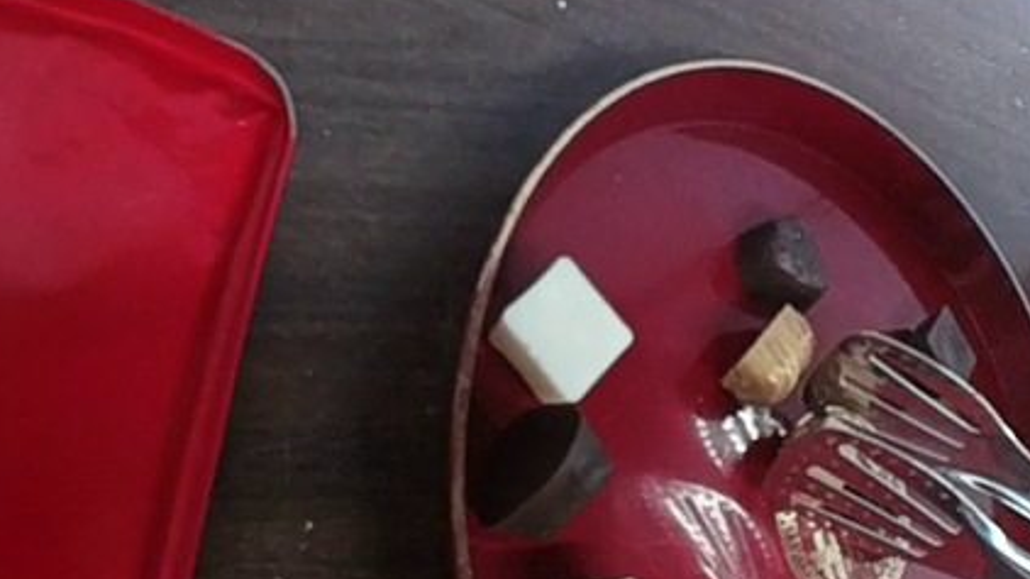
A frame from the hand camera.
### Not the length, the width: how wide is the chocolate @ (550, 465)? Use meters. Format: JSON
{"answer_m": 0.031}

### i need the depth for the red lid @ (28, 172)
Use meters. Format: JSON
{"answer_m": 0.152}

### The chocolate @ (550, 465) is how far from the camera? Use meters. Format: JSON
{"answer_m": 0.171}

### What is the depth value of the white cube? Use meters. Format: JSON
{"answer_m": 0.194}

